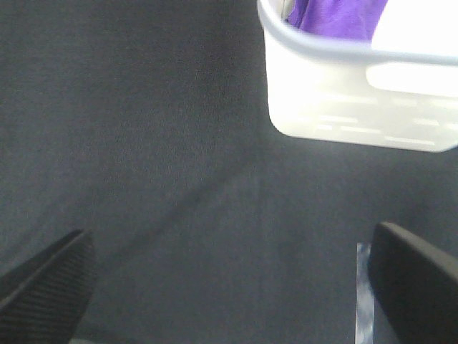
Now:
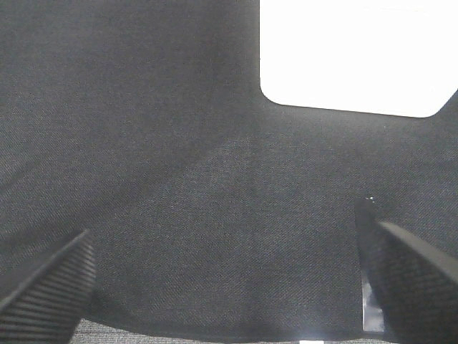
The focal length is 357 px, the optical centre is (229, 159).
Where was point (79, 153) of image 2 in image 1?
[92, 197]
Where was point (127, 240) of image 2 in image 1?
[143, 290]
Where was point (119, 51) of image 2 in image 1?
[119, 65]
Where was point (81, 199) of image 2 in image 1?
[99, 248]
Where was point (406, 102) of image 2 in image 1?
[422, 141]
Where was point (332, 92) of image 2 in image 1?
[343, 132]
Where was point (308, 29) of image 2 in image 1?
[319, 97]
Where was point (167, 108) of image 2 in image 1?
[173, 140]
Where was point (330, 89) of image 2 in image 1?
[341, 130]
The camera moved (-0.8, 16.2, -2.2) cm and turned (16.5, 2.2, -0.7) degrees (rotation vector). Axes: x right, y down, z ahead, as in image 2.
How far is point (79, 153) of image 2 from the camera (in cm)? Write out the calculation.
Same point in image 1: (92, 197)
Lens distortion: small
Corrected for the turn = (92, 197) rotated by (-16.5, -2.2, 0.7) degrees = (63, 307)
Disparity in y = 307 - 153 = 154 px
Pixels from centre = 307 - 159 = 148 px
Depth = (focal length · move down - pixels from centre · move ahead) / disparity = (357 · 16.2 - 148 · (-2.2)) / 154 = (5783.4 - (-325.6)) / 154 = 6109 / 154 = 39.7 cm
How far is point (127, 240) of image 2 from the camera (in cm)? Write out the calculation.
Same point in image 1: (143, 290)
Lens distortion: small
Corrected for the turn = (143, 290) rotated by (-16.5, -2.2, 0.7) degrees = (110, 426)
Disparity in y = 426 - 240 = 186 px
Pixels from centre = 426 - 159 = 267 px
Depth = (focal length · move down - pixels from centre · move ahead) / disparity = (357 · 16.2 - 267 · (-2.2)) / 186 = (5783.4 - (-587.4)) / 186 = 6370.8 / 186 = 34.3 cm
